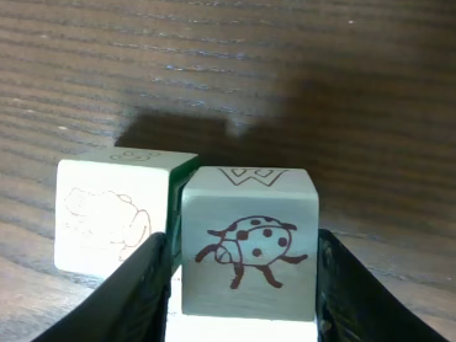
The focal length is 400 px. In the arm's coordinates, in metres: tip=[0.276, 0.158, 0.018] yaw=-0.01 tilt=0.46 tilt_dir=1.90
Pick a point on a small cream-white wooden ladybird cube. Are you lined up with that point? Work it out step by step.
Small cream-white wooden ladybird cube: at (248, 235)
Where the gripper would land: (233, 266)
Error right in the picture ≈ 0.004 m
Error up in the picture ≈ 0.009 m
Picture right, in the arm's axes = (cos(yaw), sin(yaw)) = (cos(-0.01), sin(-0.01)) = (1.000, -0.010)
Picture up, in the arm's axes = (-sin(yaw), cos(yaw)) = (0.010, 1.000)
Move = error right * picture right + error up * picture up = 0.004 * (1.000, -0.010) + 0.009 * (0.010, 1.000) = (0.004, 0.009) m
New position = tip + move = (0.276, 0.158) + (0.004, 0.009) = (0.280, 0.167) m
Distance to move = sqrt(0.004^2 + 0.009^2) = 0.010 m
Lined up (within 0.02 m)? 0.010 < 0.02, so yes
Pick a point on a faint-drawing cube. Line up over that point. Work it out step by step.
Faint-drawing cube: at (111, 213)
Where the gripper would land: (233, 266)
Error right in the picture ≈ -0.030 m
Error up in the picture ≈ 0.012 m
Picture right, in the arm's axes = (cos(yaw), sin(yaw)) = (cos(-0.01), sin(-0.01)) = (1.000, -0.010)
Picture up, in the arm's axes = (-sin(yaw), cos(yaw)) = (0.010, 1.000)
Move = error right * picture right + error up * picture up = -0.030 * (1.000, -0.010) + 0.012 * (0.010, 1.000) = (-0.030, 0.012) m
New position = tip + move = (0.276, 0.158) + (-0.030, 0.012) = (0.246, 0.170) m
Distance to move = sqrt((-0.030)^2 + 0.012^2) = 0.032 m
Lined up before moving (within 0.02 m)? 0.032 >= 0.02, so no
